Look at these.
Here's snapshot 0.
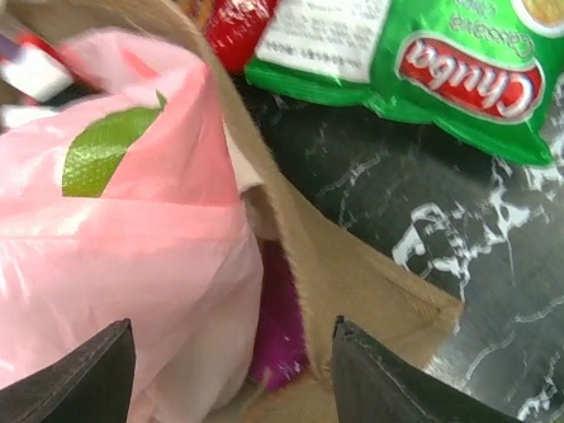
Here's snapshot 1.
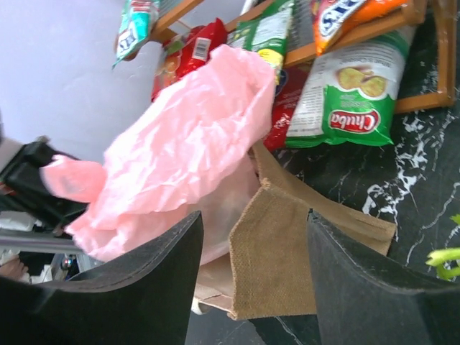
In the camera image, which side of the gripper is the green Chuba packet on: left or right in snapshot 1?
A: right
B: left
A

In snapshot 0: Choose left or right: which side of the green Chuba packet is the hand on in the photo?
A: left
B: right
A

